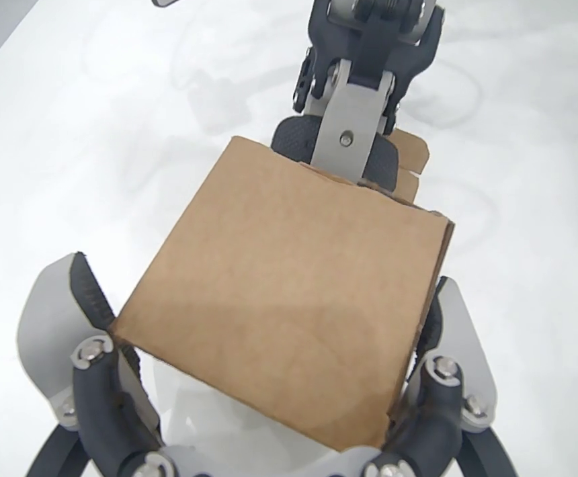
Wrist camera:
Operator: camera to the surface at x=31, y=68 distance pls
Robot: 24.6 cm
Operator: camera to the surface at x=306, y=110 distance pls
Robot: 16.2 cm
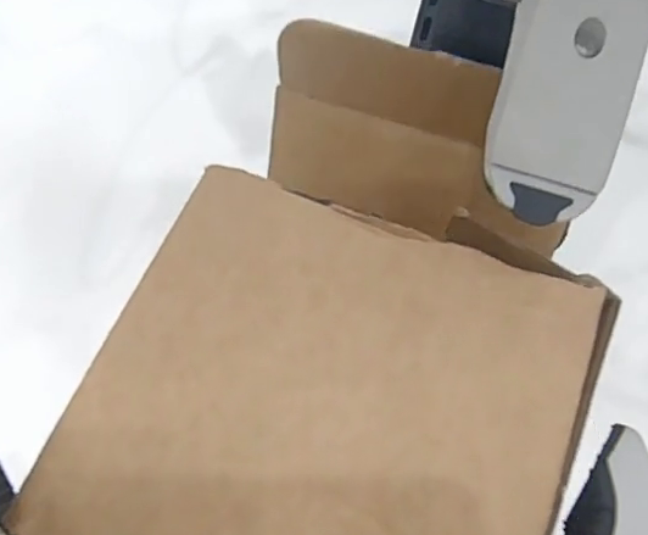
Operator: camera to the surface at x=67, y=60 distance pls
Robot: 26.1 cm
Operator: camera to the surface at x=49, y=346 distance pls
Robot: 18.5 cm
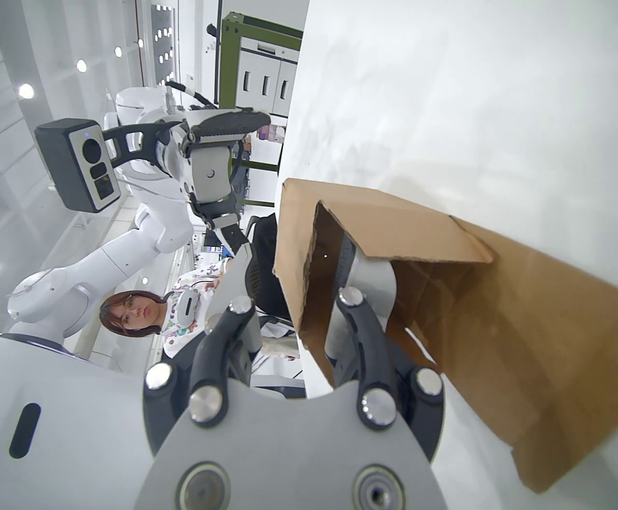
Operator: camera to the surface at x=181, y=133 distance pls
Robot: 19.7 cm
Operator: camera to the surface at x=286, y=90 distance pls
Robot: 131.6 cm
